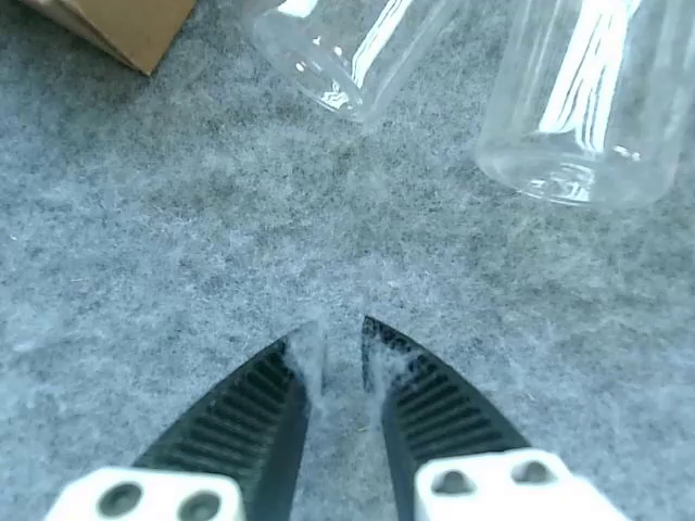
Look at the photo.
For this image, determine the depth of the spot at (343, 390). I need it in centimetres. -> about 13.0 centimetres
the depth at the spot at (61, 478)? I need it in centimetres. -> about 13.7 centimetres
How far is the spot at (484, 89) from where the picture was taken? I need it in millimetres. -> about 134 millimetres
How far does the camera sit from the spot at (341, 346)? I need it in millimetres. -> about 132 millimetres
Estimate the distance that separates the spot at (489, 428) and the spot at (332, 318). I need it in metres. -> about 0.054 metres
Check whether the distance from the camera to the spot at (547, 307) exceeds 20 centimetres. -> no
